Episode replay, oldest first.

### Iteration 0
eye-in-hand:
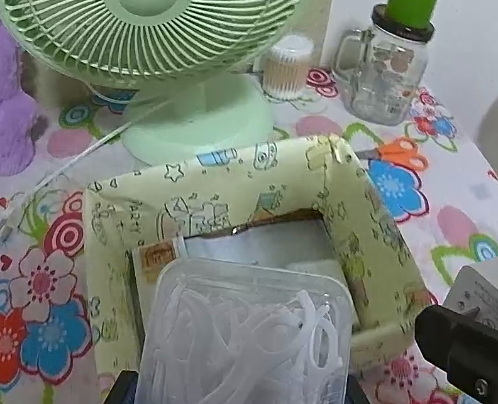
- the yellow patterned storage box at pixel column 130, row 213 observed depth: 27.7 cm

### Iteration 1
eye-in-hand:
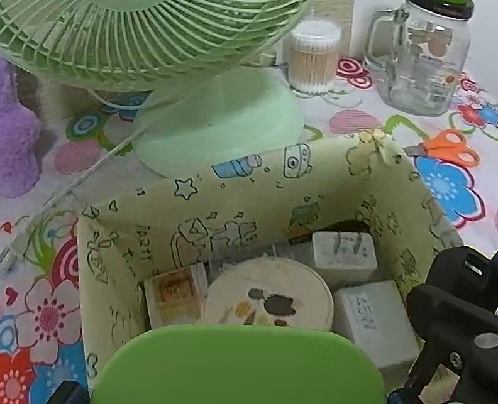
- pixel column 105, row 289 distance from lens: 19.0 cm
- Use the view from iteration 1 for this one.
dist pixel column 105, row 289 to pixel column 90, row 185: 19.2 cm
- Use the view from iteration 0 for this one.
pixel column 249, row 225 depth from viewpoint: 33.8 cm

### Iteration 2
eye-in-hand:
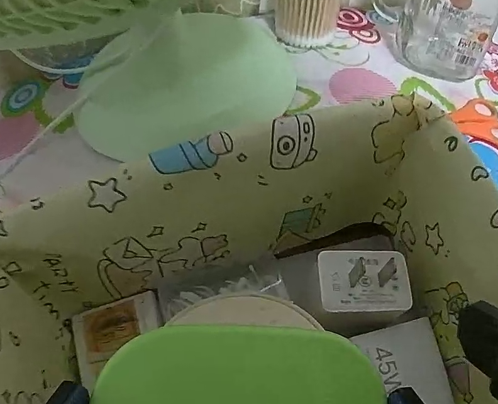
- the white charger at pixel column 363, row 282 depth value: 14.7 cm
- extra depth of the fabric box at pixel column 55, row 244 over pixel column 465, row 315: 3.6 cm
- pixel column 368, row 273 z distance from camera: 14.9 cm
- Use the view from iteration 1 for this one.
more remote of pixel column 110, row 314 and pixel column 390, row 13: Pixel column 390, row 13
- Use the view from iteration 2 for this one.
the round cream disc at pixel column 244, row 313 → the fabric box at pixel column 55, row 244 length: 7.6 cm
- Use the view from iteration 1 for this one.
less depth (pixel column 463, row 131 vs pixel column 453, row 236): Pixel column 453, row 236
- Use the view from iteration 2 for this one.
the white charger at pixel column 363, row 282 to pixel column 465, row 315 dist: 5.7 cm
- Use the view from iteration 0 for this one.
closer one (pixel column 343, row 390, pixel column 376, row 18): Pixel column 343, row 390
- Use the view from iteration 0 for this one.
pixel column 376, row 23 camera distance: 37.5 cm
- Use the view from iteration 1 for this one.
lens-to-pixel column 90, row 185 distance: 35.4 cm
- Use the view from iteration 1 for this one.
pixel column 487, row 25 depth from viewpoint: 48.0 cm
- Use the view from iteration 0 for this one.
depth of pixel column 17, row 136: 36.6 cm
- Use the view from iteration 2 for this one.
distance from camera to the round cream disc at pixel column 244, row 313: 14.1 cm
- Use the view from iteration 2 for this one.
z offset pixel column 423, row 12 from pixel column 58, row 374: 12.1 cm
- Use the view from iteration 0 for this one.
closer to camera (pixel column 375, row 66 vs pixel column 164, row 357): Pixel column 164, row 357
